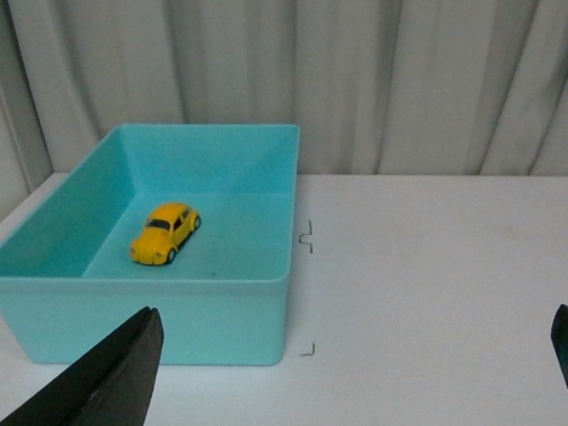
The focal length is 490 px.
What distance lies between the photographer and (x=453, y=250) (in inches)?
21.75

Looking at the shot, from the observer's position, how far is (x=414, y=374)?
0.406 meters

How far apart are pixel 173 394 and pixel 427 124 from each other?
1.450ft

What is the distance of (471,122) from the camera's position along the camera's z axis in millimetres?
618

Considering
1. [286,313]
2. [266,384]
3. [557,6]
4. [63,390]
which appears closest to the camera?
[63,390]

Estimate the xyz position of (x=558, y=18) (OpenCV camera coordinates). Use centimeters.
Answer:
(32.2, -22.7, 54.8)

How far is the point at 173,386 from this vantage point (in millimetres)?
400

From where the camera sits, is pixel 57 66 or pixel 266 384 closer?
pixel 266 384

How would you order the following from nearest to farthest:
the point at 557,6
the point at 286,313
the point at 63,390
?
the point at 63,390 < the point at 286,313 < the point at 557,6

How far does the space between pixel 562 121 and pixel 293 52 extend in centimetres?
36.0

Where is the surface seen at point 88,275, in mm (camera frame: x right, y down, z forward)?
(-205, 66, 519)

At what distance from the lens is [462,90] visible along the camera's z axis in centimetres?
59.5

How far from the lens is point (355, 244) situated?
0.566m

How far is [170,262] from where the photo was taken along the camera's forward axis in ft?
1.742

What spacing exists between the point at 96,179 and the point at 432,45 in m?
0.421

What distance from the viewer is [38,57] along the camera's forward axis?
0.595 m

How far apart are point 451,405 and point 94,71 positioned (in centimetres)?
54.4

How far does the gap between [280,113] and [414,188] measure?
0.711 ft

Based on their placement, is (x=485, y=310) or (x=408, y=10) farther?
(x=408, y=10)

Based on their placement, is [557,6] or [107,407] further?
[557,6]

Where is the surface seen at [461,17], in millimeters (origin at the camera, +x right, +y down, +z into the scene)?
(205, -226, 547)

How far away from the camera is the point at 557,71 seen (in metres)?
0.588

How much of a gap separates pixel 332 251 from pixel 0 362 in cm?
33.6
